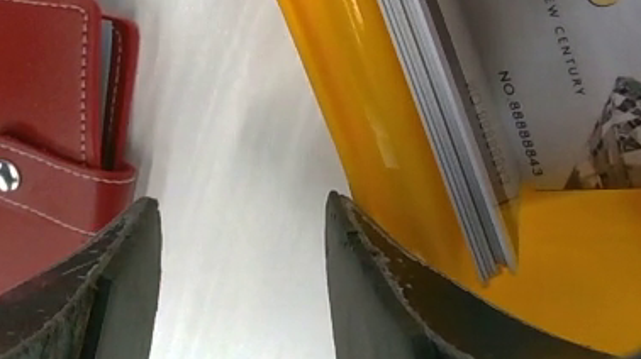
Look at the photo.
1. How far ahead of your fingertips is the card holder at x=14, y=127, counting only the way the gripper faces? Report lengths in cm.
That'd be 3.5 cm.
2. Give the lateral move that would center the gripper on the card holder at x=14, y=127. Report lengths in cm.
Something like 6.3 cm left.
